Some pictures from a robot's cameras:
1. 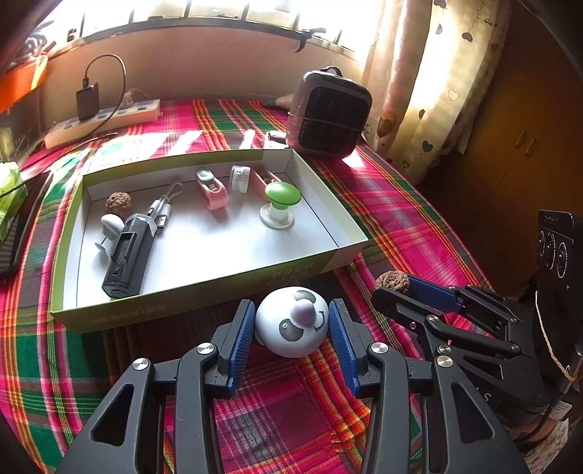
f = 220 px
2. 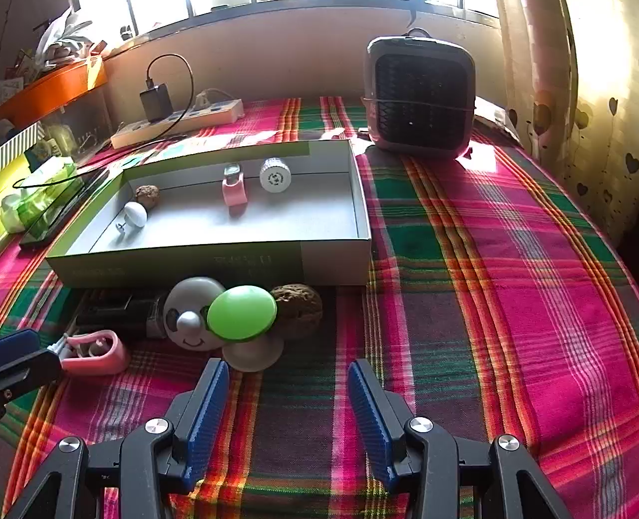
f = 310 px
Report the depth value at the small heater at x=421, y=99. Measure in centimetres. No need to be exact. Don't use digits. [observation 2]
Twenty-seven centimetres.
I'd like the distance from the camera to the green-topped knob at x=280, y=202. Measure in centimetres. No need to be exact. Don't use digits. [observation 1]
Nineteen centimetres.
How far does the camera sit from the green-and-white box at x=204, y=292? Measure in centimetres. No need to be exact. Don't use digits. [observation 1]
Thirteen centimetres.
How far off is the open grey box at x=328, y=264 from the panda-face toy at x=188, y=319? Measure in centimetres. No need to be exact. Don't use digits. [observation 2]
Eight centimetres.
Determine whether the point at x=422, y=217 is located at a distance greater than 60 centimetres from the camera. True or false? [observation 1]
False.
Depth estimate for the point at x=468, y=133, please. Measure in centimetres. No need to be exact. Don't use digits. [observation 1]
Sixty-five centimetres.
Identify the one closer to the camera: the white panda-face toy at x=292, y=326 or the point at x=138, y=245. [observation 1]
The white panda-face toy at x=292, y=326.
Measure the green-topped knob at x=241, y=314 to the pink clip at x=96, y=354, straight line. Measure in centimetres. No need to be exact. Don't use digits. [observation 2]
Ten centimetres.
